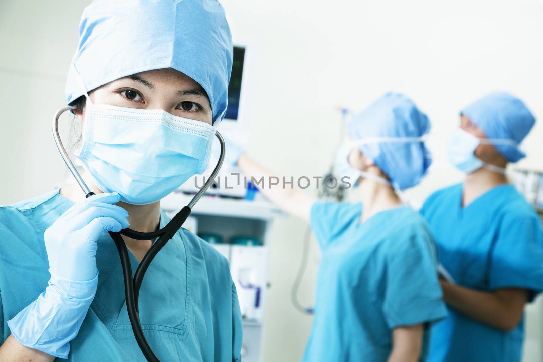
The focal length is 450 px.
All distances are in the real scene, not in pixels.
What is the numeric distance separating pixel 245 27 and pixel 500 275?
1.64 metres

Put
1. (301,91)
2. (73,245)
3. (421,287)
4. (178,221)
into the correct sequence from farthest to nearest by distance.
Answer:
1. (301,91)
2. (421,287)
3. (178,221)
4. (73,245)

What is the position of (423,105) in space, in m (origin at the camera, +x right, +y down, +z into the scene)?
(0.89, -0.44, 2.64)

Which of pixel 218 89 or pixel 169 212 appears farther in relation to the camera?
pixel 169 212

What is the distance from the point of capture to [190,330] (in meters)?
0.77

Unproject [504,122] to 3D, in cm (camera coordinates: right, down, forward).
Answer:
(84, -21, 163)

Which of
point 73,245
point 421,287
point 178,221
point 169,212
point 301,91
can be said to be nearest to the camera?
point 73,245

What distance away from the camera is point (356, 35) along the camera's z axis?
8.15ft

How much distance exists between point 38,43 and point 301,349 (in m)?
1.92

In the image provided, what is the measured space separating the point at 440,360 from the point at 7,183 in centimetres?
169

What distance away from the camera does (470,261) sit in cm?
158

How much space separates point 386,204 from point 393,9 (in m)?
1.54

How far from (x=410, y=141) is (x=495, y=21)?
5.69 feet

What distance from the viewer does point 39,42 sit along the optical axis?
5.61 ft

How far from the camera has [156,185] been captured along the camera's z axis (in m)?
0.72

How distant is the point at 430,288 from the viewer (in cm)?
128

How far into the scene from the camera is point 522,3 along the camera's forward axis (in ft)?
8.91

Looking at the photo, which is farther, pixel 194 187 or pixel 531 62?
pixel 531 62

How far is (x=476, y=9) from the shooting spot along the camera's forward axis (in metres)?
2.69

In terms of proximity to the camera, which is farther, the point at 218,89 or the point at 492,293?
the point at 492,293

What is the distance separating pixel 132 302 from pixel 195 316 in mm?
204

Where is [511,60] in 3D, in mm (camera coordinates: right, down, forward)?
(1460, -729, 2744)

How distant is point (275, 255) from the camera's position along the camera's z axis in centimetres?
239
